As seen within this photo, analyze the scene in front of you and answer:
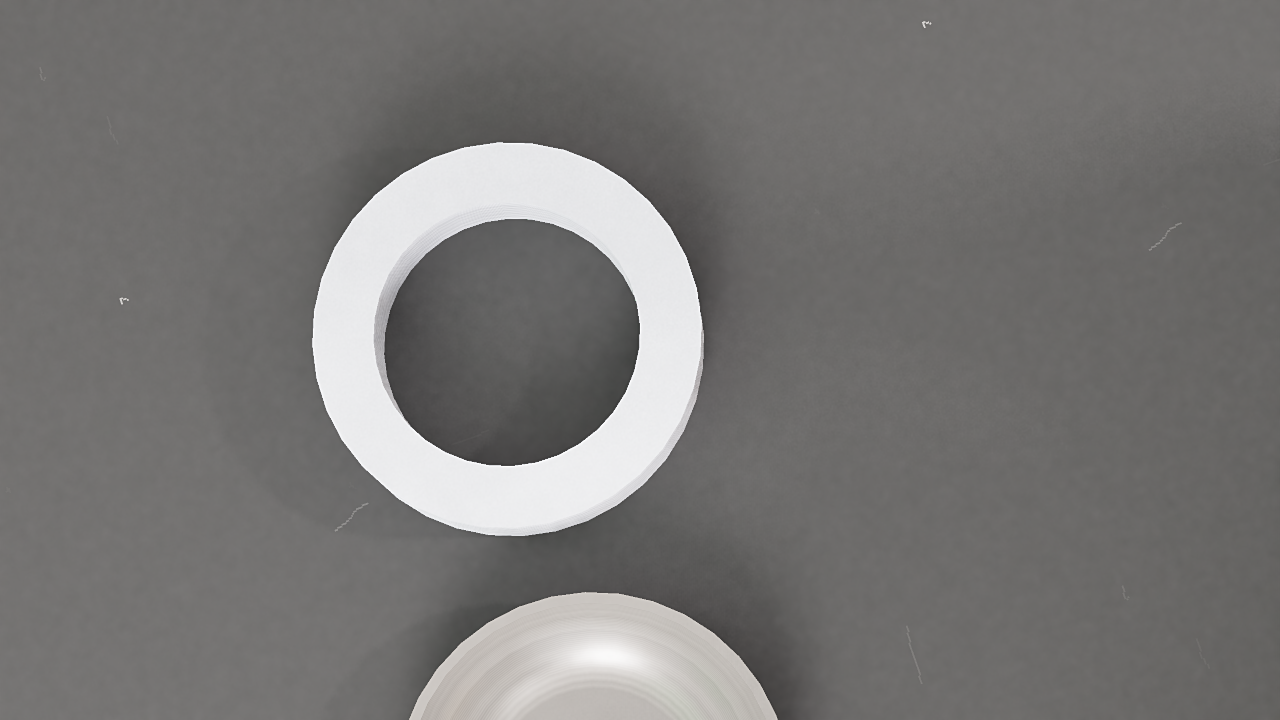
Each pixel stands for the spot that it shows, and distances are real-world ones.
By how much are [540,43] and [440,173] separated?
57 millimetres

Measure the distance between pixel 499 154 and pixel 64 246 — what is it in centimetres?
13.5

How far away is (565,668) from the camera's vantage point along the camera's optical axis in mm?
913

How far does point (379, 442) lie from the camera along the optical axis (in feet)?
2.974

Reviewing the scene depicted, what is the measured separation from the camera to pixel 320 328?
0.912m

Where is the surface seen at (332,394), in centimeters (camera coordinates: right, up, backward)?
(-8.7, -1.0, -90.9)

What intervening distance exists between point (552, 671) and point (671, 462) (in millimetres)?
69

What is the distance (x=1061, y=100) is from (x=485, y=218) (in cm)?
17.2

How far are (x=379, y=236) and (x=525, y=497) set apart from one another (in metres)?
0.086

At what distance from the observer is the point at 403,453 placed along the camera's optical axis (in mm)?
906

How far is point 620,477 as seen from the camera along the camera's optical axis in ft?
2.958

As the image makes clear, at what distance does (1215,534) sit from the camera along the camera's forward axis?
3.002ft

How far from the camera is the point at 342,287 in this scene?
91.4cm

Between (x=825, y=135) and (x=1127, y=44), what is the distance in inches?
3.63

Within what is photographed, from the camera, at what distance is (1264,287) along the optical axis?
92.5cm

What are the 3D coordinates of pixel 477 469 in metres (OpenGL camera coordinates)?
(-0.046, -0.031, -0.904)

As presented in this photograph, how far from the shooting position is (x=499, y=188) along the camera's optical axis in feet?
3.005

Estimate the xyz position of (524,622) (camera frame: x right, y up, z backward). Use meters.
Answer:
(-0.033, -0.074, -0.902)
